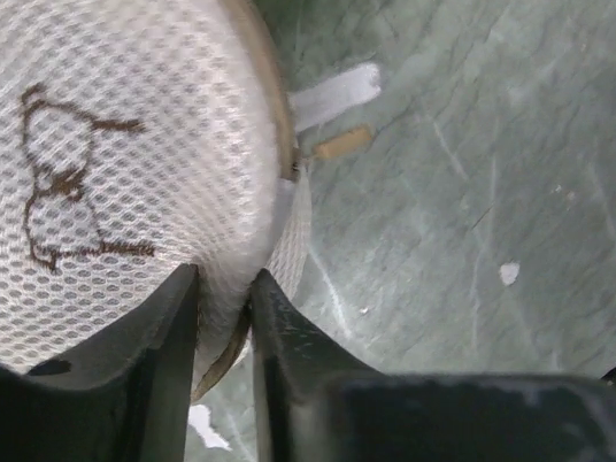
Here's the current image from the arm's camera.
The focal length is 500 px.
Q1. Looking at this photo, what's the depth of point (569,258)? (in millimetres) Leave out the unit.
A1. 243

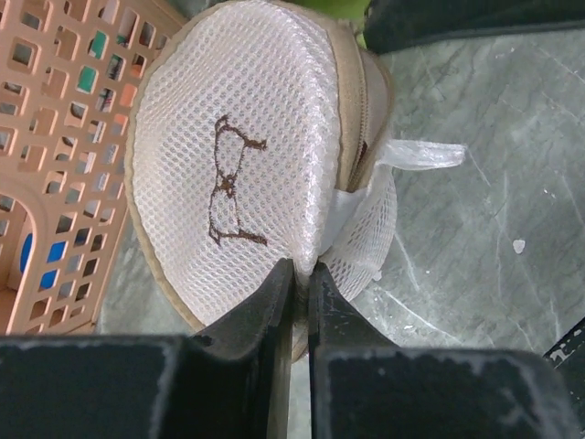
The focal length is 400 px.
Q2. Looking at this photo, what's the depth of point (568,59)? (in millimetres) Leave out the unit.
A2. 262

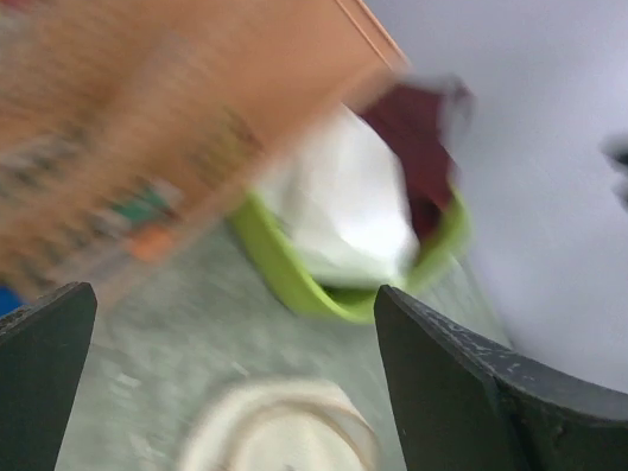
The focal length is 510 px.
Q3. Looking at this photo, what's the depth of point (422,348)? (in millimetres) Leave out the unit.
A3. 110

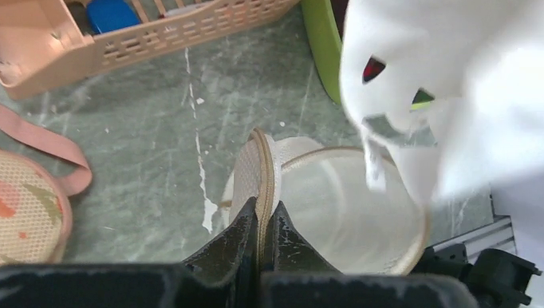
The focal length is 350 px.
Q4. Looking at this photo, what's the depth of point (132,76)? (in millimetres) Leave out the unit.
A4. 371

